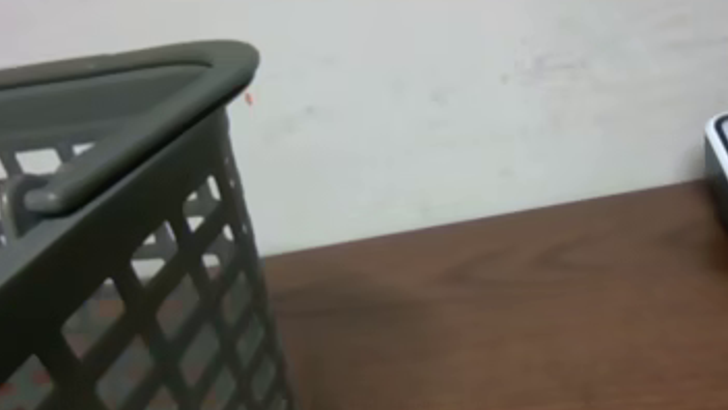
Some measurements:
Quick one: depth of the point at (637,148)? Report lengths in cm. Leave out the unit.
62.8
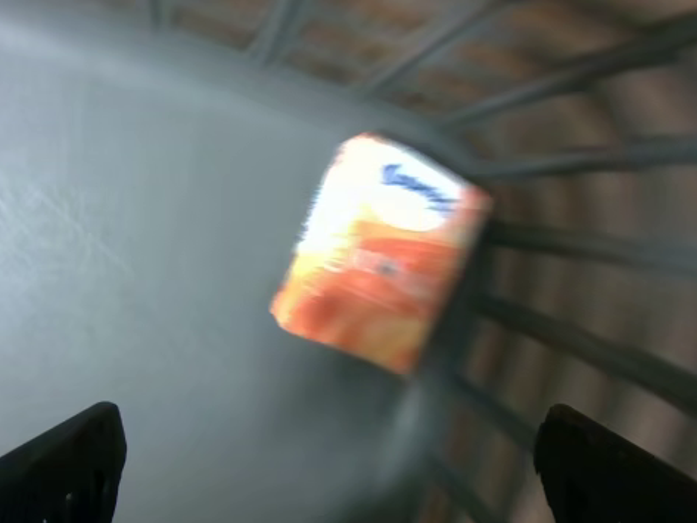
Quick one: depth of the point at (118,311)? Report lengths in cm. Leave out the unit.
17.1
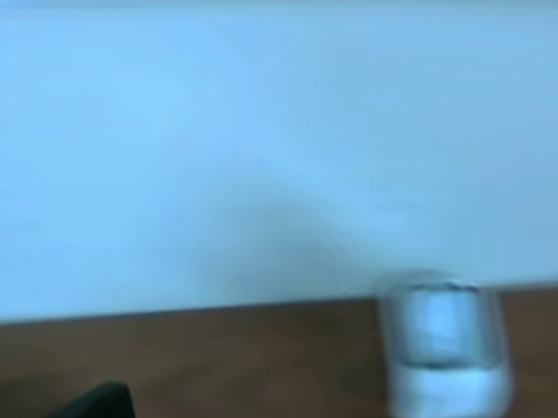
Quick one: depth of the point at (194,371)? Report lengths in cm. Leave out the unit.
59.1
